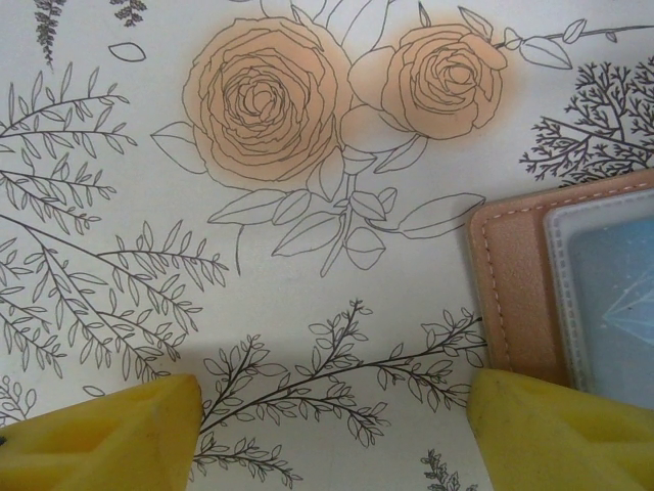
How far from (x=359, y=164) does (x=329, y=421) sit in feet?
0.203

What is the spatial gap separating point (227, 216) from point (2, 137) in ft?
0.201

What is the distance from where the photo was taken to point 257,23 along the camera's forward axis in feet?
0.304

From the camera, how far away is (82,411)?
73 mm

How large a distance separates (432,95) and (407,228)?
0.101ft

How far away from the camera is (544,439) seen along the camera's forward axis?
64 mm

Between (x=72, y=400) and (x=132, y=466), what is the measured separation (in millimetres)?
51

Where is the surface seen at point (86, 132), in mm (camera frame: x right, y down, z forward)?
(-60, -28, 97)

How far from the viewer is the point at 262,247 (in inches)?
3.75

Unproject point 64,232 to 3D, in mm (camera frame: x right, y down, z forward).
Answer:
(-67, -3, 99)

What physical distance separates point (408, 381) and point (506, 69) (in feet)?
0.246

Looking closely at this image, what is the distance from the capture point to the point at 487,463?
0.087 meters

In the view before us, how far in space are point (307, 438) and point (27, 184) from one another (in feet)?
0.309

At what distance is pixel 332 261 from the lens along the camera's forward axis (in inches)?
3.70

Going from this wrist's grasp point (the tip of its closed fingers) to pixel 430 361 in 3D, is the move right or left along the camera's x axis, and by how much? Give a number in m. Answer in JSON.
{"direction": "right", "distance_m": 0.022}

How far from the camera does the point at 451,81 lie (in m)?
0.090

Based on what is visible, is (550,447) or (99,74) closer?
(550,447)

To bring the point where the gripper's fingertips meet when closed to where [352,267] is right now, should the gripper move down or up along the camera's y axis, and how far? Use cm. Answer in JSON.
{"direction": "up", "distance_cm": 2.9}

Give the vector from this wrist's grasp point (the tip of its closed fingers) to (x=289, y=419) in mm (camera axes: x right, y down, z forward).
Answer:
(-12, 8, 3)

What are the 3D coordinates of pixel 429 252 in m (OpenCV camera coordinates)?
(0.023, 0.001, 0.092)

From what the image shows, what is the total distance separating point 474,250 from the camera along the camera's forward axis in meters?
0.089

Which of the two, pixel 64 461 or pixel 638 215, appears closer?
pixel 64 461

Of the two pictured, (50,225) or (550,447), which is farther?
(50,225)

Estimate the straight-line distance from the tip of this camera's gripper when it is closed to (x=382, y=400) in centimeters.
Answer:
1.1

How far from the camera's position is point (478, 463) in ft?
0.307
